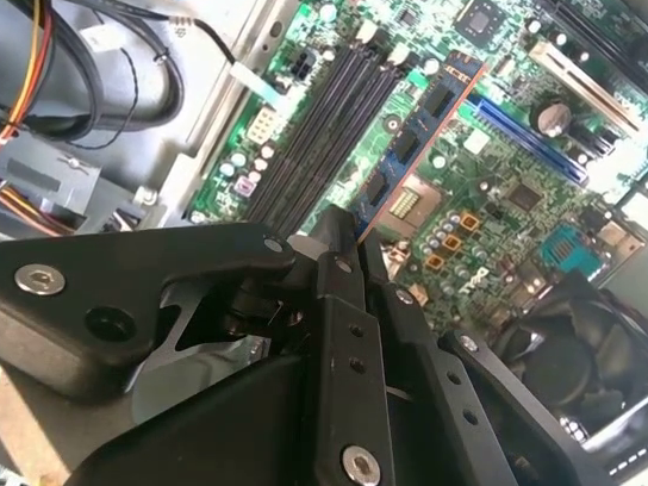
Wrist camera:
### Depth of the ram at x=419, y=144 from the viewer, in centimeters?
13.9

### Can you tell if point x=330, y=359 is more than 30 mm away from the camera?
Yep

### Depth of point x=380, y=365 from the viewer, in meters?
0.084

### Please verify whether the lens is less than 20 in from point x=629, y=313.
Yep

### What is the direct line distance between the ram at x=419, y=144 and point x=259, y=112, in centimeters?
15.4

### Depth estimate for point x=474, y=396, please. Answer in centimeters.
8.6

